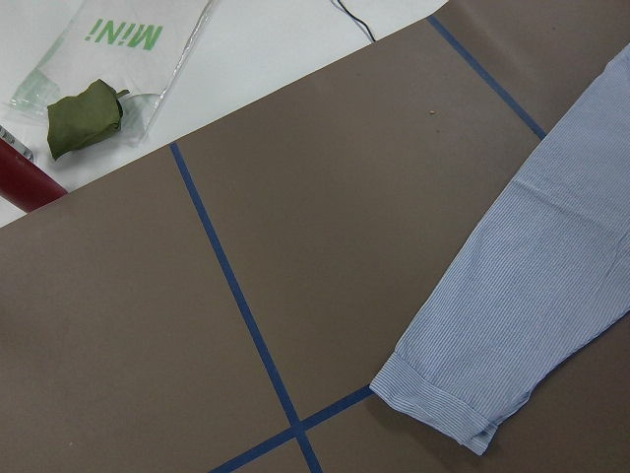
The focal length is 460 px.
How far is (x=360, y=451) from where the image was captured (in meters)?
0.431

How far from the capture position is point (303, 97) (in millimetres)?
618

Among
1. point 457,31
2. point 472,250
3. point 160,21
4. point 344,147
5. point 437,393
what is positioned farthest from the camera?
point 160,21

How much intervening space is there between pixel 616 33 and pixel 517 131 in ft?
0.671

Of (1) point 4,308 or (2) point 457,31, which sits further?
(2) point 457,31

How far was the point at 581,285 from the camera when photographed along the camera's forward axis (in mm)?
464

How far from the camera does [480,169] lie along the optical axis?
53.5 centimetres

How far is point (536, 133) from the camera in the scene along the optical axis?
544 millimetres

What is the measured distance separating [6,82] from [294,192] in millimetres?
691

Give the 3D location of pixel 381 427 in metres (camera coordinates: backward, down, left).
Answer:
(-0.437, 0.179, -0.063)

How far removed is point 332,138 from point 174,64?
409 millimetres

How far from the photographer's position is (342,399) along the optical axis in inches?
17.83

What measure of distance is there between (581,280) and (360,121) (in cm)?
31.2

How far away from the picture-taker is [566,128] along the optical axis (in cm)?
54.0

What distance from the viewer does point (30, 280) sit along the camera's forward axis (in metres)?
0.561

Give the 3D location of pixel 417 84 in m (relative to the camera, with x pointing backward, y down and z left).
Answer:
(-0.600, -0.203, -0.134)

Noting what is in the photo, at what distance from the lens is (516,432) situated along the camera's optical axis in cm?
41.9

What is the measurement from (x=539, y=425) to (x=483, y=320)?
0.105 meters

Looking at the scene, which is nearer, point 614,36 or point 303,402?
point 303,402

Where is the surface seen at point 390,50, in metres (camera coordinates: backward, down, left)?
(-0.629, -0.259, -0.103)

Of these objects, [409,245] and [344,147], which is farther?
[344,147]

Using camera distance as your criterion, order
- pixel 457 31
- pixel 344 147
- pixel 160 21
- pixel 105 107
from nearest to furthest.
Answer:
pixel 344 147
pixel 457 31
pixel 105 107
pixel 160 21

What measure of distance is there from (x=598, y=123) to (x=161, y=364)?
56.9 centimetres
